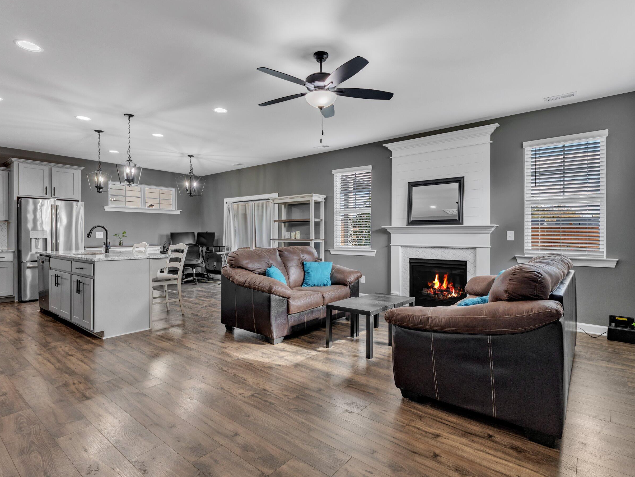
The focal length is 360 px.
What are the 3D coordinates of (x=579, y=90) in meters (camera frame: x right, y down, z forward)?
(2.83, -1.60, 3.94)

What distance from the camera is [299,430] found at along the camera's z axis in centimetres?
207

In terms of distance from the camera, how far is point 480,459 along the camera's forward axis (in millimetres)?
1818

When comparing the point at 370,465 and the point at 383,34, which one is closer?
the point at 370,465

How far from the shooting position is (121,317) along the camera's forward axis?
3.98 metres

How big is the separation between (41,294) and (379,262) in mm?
5160

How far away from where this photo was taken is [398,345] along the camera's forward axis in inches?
93.6

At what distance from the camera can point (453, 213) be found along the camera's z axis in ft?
17.0

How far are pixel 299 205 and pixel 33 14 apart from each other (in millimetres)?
5169

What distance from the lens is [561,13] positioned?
258cm

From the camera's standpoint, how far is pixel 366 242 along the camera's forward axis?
249 inches

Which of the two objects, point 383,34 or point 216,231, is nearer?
point 383,34

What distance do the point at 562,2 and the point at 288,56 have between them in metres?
2.04

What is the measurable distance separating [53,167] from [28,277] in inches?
78.2

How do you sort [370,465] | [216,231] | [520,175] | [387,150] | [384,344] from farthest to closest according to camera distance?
[216,231]
[387,150]
[520,175]
[384,344]
[370,465]

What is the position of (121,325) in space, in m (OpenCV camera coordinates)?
(-2.20, 0.97, 3.97)

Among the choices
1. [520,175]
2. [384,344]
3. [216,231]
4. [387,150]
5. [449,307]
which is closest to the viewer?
[449,307]

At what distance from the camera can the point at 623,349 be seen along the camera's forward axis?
3603 millimetres

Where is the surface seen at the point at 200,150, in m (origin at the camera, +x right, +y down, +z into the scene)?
(-2.22, -1.66, 6.74)

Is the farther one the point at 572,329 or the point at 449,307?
the point at 572,329

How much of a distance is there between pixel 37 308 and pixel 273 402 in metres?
5.06

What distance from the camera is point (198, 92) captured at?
12.9 feet

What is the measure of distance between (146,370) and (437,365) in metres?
2.28
